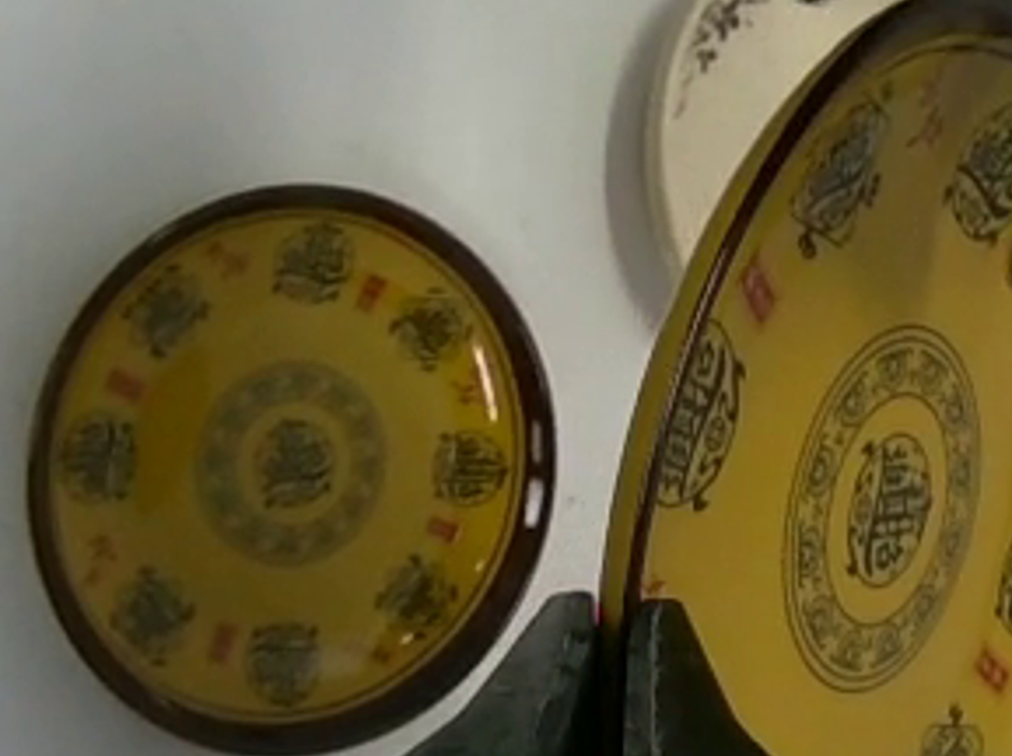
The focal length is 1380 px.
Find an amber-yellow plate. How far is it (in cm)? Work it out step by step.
Location: (292, 435)
Endpoints: (288, 190), (288, 754)
Size in pixels = 754 - 190 = 564 px
True size ≈ 14.7 cm
Depth = focal length * true size / size in pixels = 1380 * 14.7 / 564 = 36.0 cm
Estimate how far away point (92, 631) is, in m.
0.327
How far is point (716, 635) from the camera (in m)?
0.175
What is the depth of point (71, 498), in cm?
32.3
